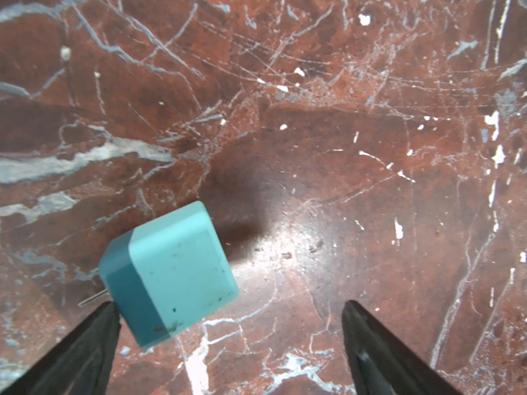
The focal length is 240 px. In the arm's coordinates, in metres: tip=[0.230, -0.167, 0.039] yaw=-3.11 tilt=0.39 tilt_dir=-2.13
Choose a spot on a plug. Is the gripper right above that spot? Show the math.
Plug: at (170, 273)
Spot straight below the gripper: (225, 306)
Gap right in the picture ≈ -0.021 m
Gap up in the picture ≈ 0.016 m
Picture right, in the arm's axes = (cos(yaw), sin(yaw)) = (cos(-3.11), sin(-3.11)) = (-1.000, -0.032)
Picture up, in the arm's axes = (-sin(yaw), cos(yaw)) = (0.032, -1.000)
Move = gap right · picture right + gap up · picture up = -0.021 · (-1.000, -0.032) + 0.016 · (0.032, -1.000) = (0.022, -0.015) m
Target = tip + move = (0.230, -0.167) + (0.022, -0.015) = (0.252, -0.182) m
Distance to move = √(0.022² + (-0.015)²) = 0.027 m
Lined up (within 0.02 m)? 0.027 ≥ 0.02, so no
